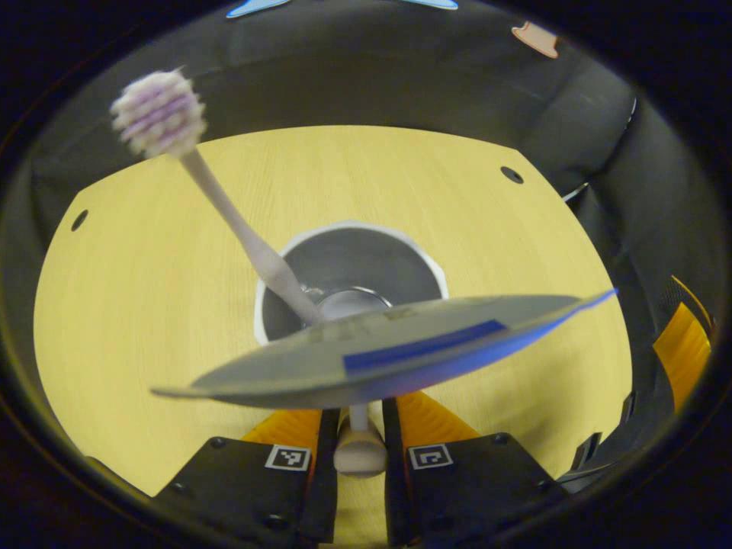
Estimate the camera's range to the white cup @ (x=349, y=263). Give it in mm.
154

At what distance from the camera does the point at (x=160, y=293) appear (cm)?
20.2

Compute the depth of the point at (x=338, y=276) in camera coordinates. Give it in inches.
6.4

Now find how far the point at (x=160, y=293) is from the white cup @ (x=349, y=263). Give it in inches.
8.9

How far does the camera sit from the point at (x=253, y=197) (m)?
0.288

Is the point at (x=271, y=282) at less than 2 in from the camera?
Nope

